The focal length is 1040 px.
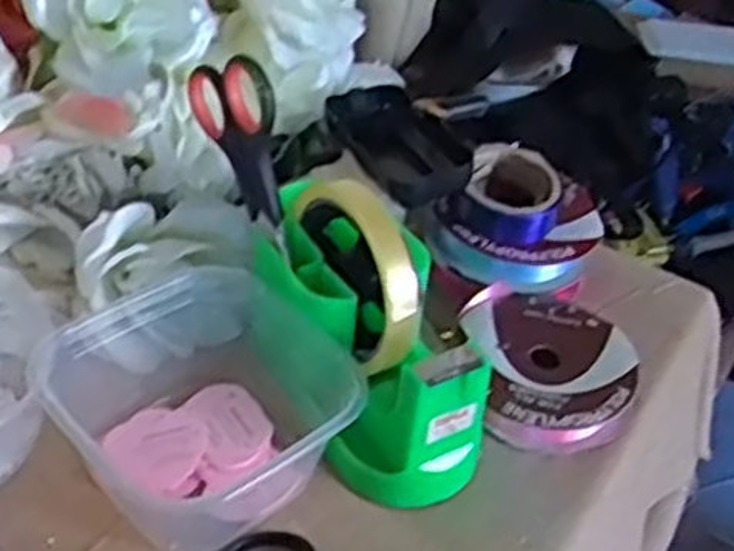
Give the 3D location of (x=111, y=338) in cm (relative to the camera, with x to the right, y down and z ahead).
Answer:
(-12.3, 3.1, 50.4)

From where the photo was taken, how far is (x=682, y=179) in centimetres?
105.5

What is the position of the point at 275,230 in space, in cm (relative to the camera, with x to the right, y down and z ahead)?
(-4.2, -2.1, 48.2)

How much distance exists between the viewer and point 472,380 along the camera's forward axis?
0.45 meters

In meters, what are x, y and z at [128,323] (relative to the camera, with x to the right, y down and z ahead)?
(-0.116, 0.023, 0.512)

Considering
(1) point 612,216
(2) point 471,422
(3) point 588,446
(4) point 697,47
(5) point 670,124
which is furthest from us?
(4) point 697,47

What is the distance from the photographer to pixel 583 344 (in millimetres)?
544

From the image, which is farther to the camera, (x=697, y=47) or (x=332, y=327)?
(x=697, y=47)

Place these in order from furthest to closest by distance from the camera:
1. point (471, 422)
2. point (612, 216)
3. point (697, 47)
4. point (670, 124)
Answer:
point (697, 47)
point (670, 124)
point (612, 216)
point (471, 422)

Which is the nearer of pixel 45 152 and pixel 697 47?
pixel 45 152

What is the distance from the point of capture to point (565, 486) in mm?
489

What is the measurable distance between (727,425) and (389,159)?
71.2cm

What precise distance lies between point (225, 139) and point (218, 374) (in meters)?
0.12

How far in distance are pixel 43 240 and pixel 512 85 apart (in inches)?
21.76

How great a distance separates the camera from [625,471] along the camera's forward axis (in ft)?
1.70

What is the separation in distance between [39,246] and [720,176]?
751 mm

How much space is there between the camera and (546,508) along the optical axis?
0.48 m

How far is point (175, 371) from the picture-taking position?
519mm

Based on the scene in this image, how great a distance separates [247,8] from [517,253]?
0.19 meters

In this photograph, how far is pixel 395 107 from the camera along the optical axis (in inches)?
24.24

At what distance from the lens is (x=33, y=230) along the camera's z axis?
0.54m

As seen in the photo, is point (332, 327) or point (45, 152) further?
point (45, 152)
